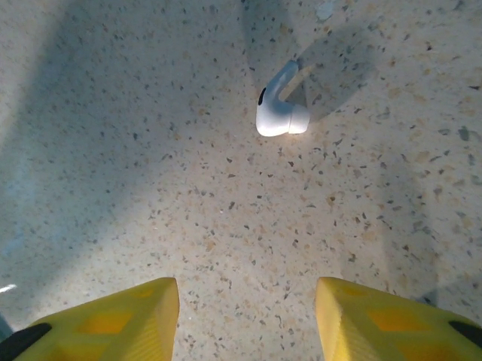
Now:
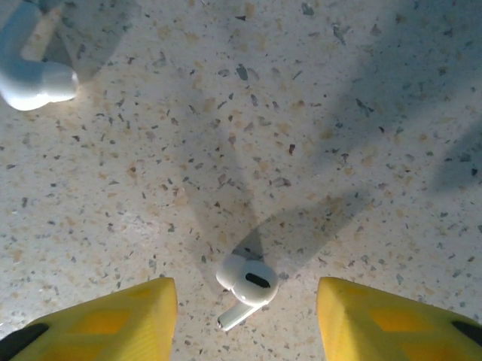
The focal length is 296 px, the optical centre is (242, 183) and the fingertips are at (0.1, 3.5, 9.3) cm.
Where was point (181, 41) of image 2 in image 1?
[408, 101]
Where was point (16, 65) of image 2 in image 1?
[277, 103]
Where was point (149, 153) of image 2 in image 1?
[351, 187]
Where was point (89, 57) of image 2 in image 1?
[323, 104]
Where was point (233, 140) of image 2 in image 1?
[439, 192]
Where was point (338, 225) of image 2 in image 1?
out of view
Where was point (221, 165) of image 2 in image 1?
[420, 212]
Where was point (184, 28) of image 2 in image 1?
[414, 91]
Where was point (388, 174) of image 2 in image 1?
out of view
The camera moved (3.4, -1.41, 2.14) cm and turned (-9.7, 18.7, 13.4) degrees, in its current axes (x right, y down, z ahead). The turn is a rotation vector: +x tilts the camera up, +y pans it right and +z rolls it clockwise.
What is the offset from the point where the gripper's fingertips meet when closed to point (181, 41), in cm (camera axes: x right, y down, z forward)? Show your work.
In image 1: (408, 101)
Lens distortion: small
Corrected for the turn = (408, 101) rotated by (9.7, -18.7, -13.4) degrees = (278, 31)
Shift in x = 278 − 181 = 97 px
Pixels from centre = 278 − 242 = 36 px
Depth = (focal length × move right − pixels from centre × move ahead) ÷ shift = (296 × 3.4 − 36 × 2.14) ÷ 97 = (1006.4 − 77.04) ÷ 97 = 929.36 ÷ 97 = 9.6 cm
Right of the camera = (x − centre x) × depth ÷ focal length = (181 − 242) × 9.6 ÷ 296 = -2.0 cm
Down from the camera = (y − centre y) × depth ÷ focal length = (41 − 183) × 9.6 ÷ 296 = -4.6 cm
Offset = (right, down, depth) − fingertips = (-2.0, -4.6, 9.6) − (0.1, 3.5, 9.3) = (-2.1, -8.1, 0.3) cm
Is that point where the fingertips would close? no
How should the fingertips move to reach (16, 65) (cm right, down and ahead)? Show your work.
In image 1: (277, 103)
Lens distortion: small
Corrected for the turn = (277, 103) rotated by (9.7, -18.7, -13.4) degrees = (151, 48)
Shift in x = 151 − 16 = 135 px
Pixels from centre = 151 − 242 = -91 px
Depth = (focal length × move right − pixels from centre × move ahead) ÷ shift = (296 × 3.4 − (-91) × 2.14) ÷ 135 = (1006.4 − (-194.74)) ÷ 135 = 1201.14 ÷ 135 = 8.9 cm
Right of the camera = (x − centre x) × depth ÷ focal length = (16 − 242) × 8.9 ÷ 296 = -6.8 cm
Down from the camera = (y − centre y) × depth ÷ focal length = (65 − 183) × 8.9 ÷ 296 = -3.5 cm
Offset = (right, down, depth) − fingertips = (-6.8, -3.5, 8.9) − (0.1, 3.5, 9.3) = (-6.9, -7.0, -0.4) cm
Is that point where the fingertips would close? no
